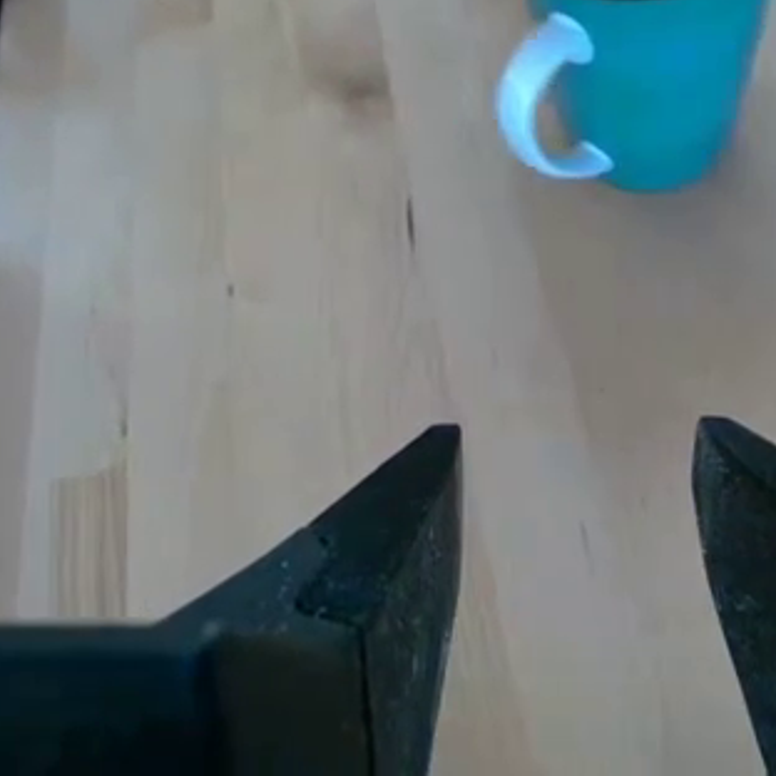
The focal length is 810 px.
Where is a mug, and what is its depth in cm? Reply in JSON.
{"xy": [650, 1], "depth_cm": 25.2}
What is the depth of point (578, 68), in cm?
28.7
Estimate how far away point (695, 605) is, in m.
0.271
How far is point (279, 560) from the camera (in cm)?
6.8
